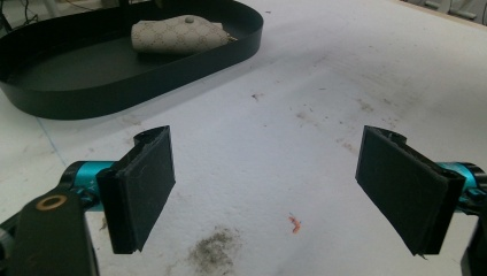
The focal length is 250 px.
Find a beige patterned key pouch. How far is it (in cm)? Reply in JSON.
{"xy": [185, 35], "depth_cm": 28.0}
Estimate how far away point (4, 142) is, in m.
0.190
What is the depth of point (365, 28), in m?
0.416
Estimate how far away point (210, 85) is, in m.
0.263
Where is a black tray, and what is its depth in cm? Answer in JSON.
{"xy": [76, 76], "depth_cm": 25.6}
